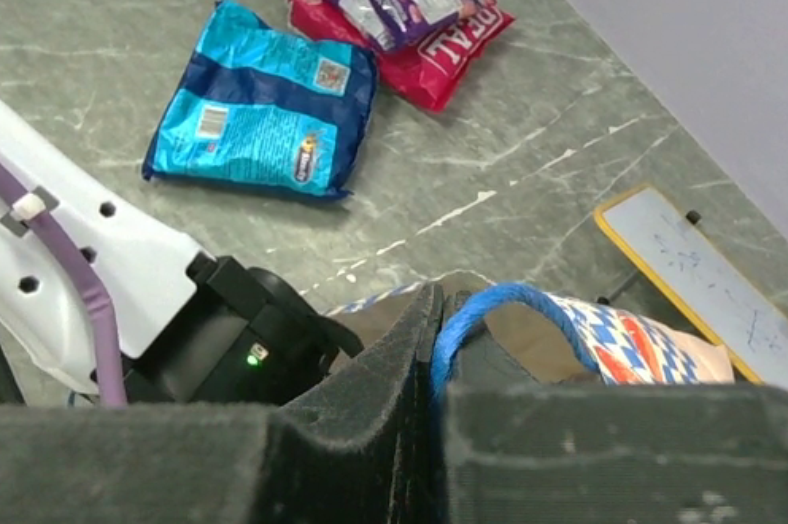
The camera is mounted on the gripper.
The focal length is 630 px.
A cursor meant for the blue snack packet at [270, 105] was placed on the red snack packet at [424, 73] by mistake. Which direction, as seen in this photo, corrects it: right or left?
left

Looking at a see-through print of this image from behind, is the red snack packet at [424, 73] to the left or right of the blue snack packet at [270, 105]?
left

